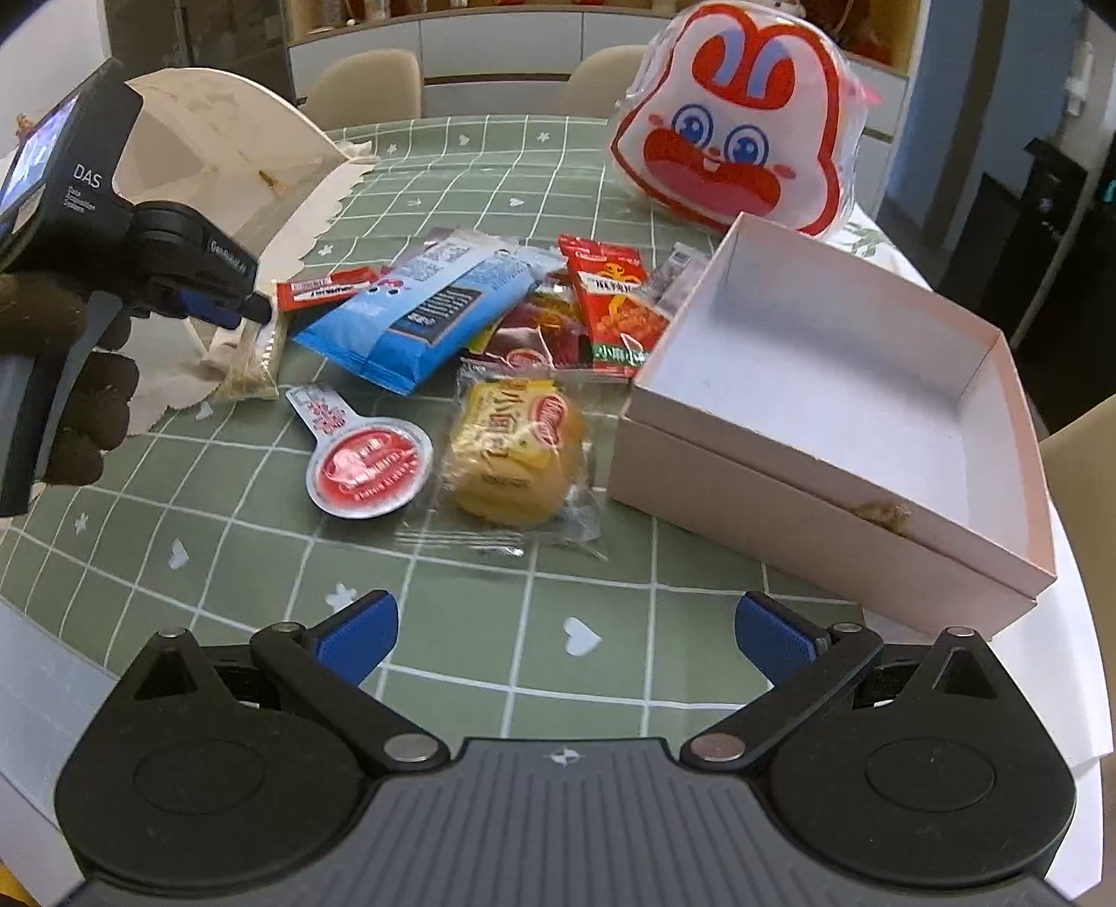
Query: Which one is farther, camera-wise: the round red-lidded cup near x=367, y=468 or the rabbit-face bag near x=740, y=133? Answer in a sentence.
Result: It would be the rabbit-face bag.
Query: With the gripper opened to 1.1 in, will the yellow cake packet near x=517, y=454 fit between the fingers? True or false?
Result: false
